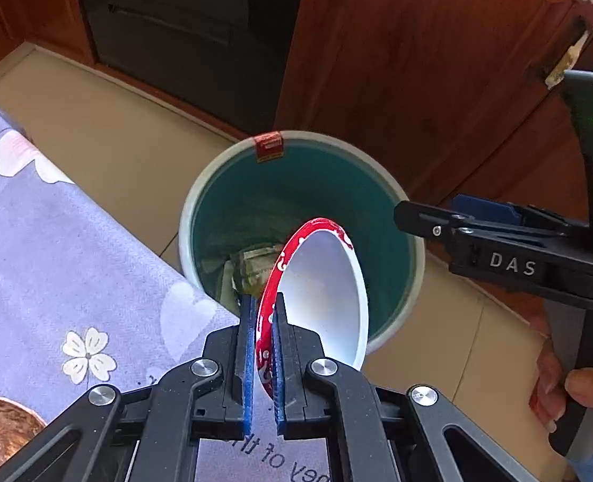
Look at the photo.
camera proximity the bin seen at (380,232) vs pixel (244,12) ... The bin seen at (380,232)
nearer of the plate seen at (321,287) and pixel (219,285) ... The plate seen at (321,287)
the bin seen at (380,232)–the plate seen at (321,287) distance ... 247 mm
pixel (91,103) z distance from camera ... 777 mm
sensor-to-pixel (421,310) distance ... 766 mm
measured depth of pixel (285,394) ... 71 mm
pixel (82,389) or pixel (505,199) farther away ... Pixel (505,199)
